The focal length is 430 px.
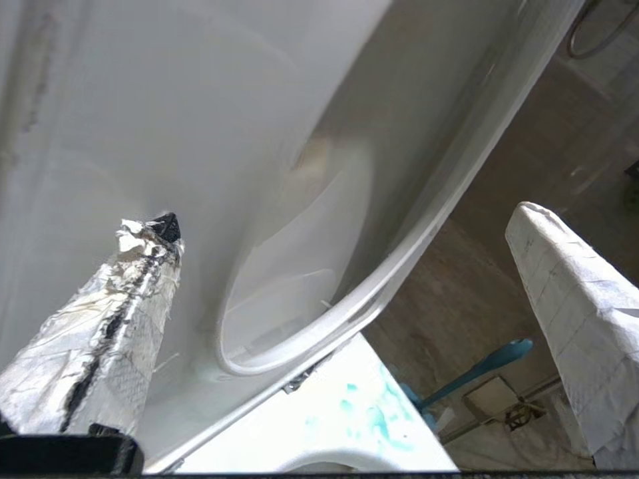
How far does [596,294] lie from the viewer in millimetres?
90

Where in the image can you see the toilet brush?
[506,354]

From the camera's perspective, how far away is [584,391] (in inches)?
3.57

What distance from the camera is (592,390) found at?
8.8 centimetres

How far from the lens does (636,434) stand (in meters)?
0.075

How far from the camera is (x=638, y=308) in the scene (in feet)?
0.284

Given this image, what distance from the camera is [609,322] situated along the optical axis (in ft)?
0.275
